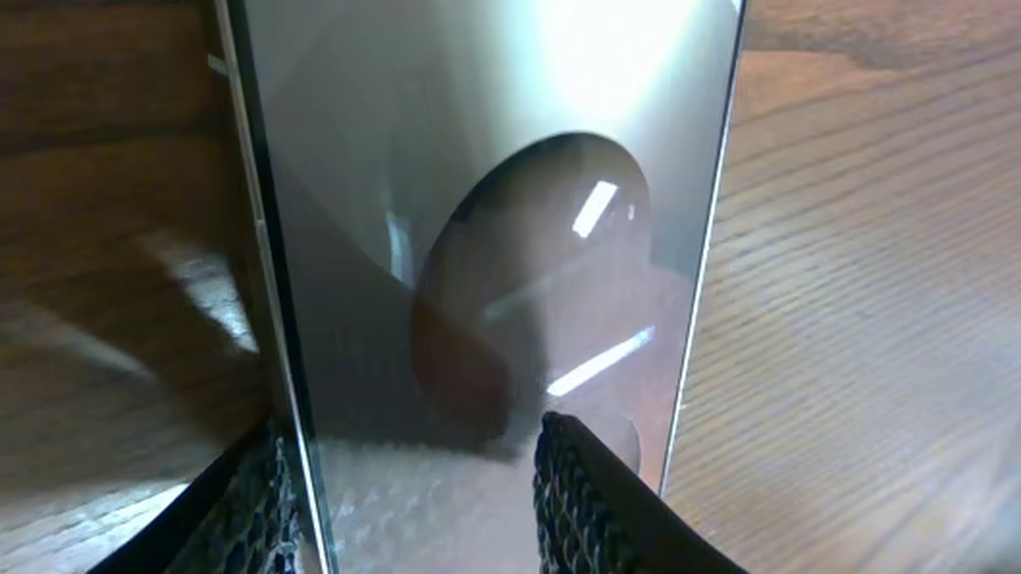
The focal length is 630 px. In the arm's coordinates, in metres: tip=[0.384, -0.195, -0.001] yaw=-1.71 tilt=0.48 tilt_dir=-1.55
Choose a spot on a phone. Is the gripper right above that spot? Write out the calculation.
Phone: at (482, 33)
Where the gripper would land: (417, 441)
Error right in the image ~ 0.009 m
Error up in the image ~ 0.060 m
Image right, in the arm's axes = (cos(yaw), sin(yaw)) = (cos(-1.71), sin(-1.71)) = (-0.139, -0.990)
Image up, in the arm's axes = (-sin(yaw), cos(yaw)) = (0.990, -0.139)
Move = error right * image right + error up * image up = 0.009 * (-0.139, -0.990) + 0.060 * (0.990, -0.139) = (0.058, -0.017) m
New position = tip + move = (0.384, -0.195) + (0.058, -0.017) = (0.442, -0.212) m
Length of the move = sqrt(0.058**2 + (-0.017)**2) = 0.060 m
Lined up (within 0.02 m)? 0.060 >= 0.02, so no
